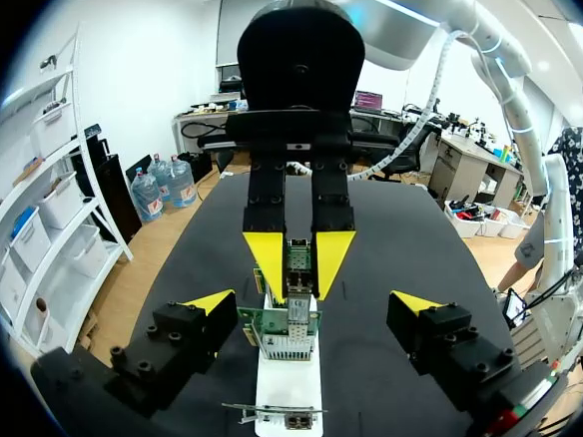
Is the card near (280, 323) more remote from the camera than the spot at pixel (266, 175)? Yes or no?
yes

Going by depth from the camera, is the spot at pixel (235, 389) the nearer one relative to the spot at pixel (420, 225)? Yes or no?
yes

So how far away from us is the spot at pixel (173, 218) in this picture? In centimeters, please. A rough figure will do. Write numbers in words.
one hundred seventy-two centimetres

